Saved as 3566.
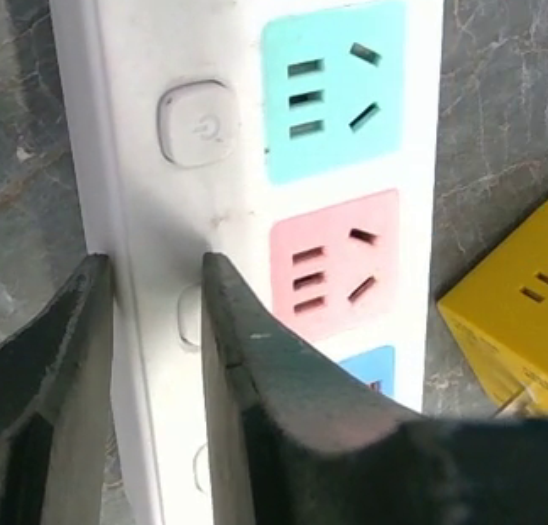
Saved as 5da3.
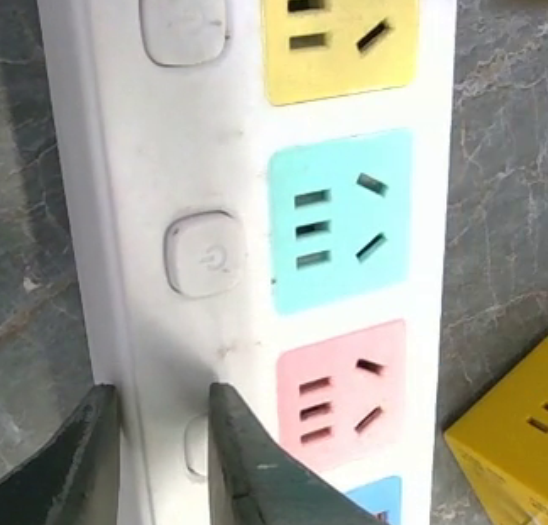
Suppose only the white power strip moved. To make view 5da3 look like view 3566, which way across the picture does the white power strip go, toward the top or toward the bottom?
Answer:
toward the top
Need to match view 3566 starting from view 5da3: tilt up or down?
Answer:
down
